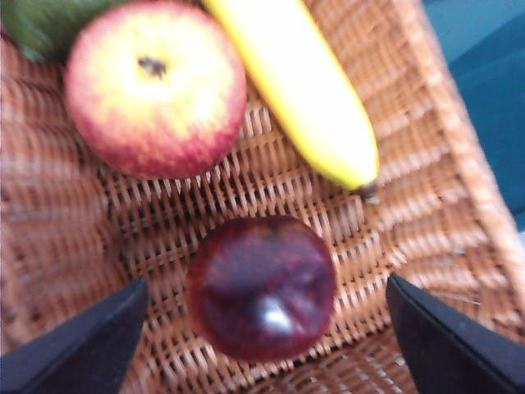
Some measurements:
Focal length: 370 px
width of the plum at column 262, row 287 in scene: 6 centimeters
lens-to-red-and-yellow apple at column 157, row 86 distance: 13 centimeters
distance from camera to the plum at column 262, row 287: 13 centimeters
